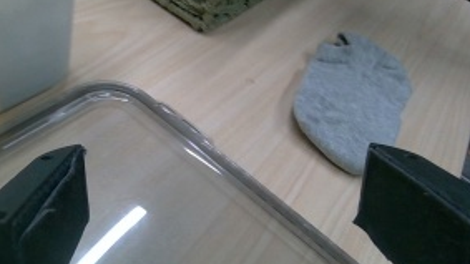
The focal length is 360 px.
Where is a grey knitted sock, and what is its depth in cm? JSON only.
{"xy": [354, 93], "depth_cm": 25.9}
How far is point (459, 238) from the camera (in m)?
0.065
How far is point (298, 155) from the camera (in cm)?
21.9
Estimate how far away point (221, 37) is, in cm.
27.5
